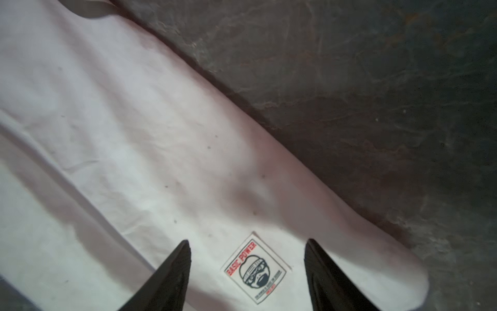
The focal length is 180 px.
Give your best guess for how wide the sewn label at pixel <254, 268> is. 4 centimetres
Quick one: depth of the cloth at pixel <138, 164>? 14 centimetres
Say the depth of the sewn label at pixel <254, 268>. 14 centimetres
